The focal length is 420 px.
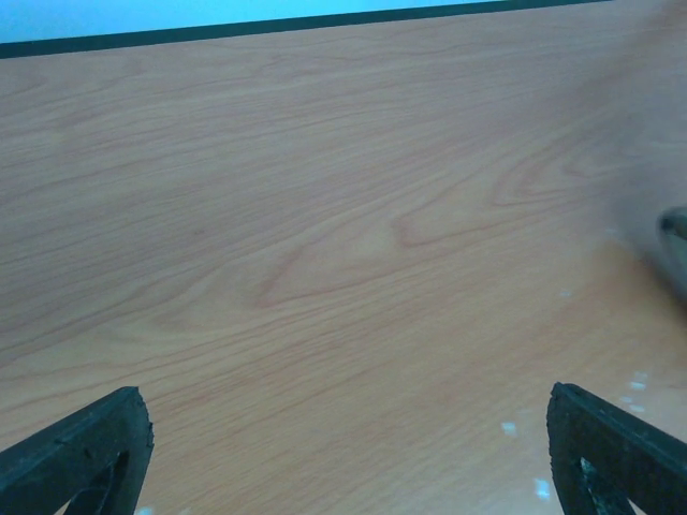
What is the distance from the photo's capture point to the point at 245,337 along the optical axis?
23.8cm

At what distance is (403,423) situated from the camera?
0.796ft

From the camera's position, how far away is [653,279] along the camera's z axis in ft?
1.138

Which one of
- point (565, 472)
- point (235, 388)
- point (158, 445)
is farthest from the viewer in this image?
point (235, 388)

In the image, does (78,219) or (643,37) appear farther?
(643,37)

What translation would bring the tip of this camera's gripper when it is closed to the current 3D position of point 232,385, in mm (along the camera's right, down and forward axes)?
(-59, 34, 131)

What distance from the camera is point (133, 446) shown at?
0.292 feet

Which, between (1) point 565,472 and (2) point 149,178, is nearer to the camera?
(1) point 565,472

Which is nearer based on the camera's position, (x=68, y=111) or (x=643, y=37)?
(x=68, y=111)

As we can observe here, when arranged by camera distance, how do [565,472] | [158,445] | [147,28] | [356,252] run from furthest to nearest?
[147,28] → [356,252] → [158,445] → [565,472]

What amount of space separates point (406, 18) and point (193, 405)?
1.288 feet

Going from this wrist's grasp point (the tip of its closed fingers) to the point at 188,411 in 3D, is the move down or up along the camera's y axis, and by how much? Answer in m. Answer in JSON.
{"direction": "down", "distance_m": 0.044}

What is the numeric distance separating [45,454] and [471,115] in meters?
0.377

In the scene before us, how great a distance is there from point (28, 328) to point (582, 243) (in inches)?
15.06

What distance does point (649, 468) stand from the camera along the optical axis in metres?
0.063

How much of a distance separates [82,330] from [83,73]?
0.177 meters

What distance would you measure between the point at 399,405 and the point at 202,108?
236 mm

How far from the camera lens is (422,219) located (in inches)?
12.05

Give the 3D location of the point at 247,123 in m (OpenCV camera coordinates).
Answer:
(-0.066, -0.096, 0.297)

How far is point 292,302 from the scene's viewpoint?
254 mm

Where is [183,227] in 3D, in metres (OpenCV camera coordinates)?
(-0.095, -0.019, 0.254)

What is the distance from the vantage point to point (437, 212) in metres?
0.312

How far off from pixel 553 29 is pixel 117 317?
0.516 m

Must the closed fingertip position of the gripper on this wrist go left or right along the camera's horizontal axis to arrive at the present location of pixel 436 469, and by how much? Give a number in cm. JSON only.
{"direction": "right", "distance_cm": 5.3}

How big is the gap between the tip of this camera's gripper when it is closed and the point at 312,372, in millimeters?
149

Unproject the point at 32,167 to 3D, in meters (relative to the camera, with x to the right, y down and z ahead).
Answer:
(-0.180, -0.053, 0.244)

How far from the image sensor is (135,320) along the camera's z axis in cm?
22.6
